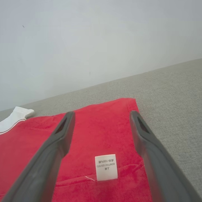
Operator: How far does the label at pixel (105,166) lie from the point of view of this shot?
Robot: about 0.16 m
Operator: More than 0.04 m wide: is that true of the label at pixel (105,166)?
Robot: no
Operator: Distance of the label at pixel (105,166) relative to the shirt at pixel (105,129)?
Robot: about 0.08 m
